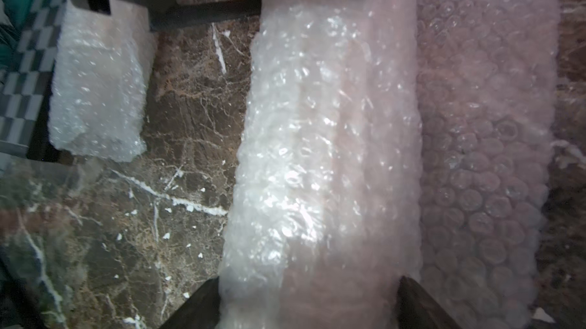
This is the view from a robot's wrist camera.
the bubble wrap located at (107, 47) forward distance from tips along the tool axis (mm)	165
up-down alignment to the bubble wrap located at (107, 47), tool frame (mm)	90 up
